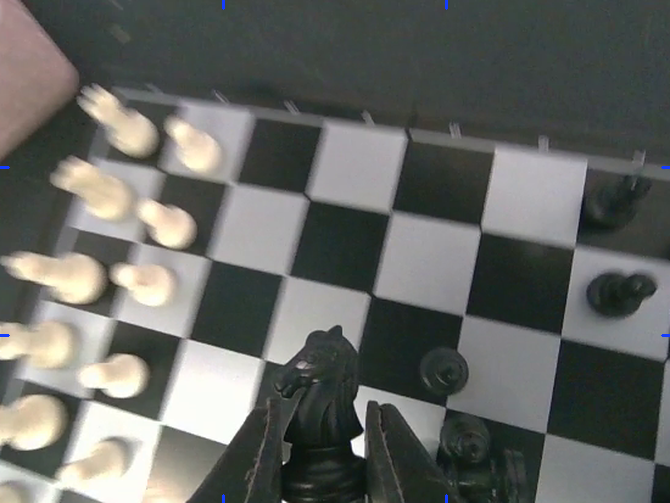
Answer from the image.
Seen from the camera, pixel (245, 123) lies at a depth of 19.6 cm.
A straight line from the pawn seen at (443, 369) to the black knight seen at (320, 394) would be 8.5 cm long.
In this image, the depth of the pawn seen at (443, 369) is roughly 16.1 cm.
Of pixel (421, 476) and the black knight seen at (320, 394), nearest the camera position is pixel (421, 476).
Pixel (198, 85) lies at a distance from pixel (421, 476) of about 19.0 cm.
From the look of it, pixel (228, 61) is 22.3 cm from the camera.
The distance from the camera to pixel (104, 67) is 23.2 cm.
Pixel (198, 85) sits 20.7 cm from the camera.
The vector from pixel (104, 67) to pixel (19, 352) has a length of 14.6 cm.
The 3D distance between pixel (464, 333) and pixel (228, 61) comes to 16.1 cm.
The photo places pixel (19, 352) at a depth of 15.9 cm.
